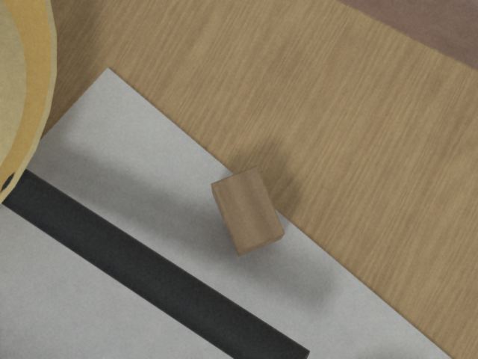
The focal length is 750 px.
Q1. How far is point 212,341 from me, looking through this camera?
(A) 27.3 inches (B) 13.7 inches
A1. (B) 13.7 inches

Q2. Is the block at pixel 247,211 at less than 6 inches from the camera?
(A) No (B) Yes
A2. (A) No

Q3. Tell me the distance from the viewpoint to point 11,7.
(A) 10.5 inches (B) 17.0 inches
A3. (B) 17.0 inches

Q4. How far does the camera sit from point 458,300?
(A) 16.3 inches (B) 8.2 inches
A4. (A) 16.3 inches

Q5. Point 458,77 — depth?
(A) 17.2 inches (B) 34.2 inches
A5. (A) 17.2 inches

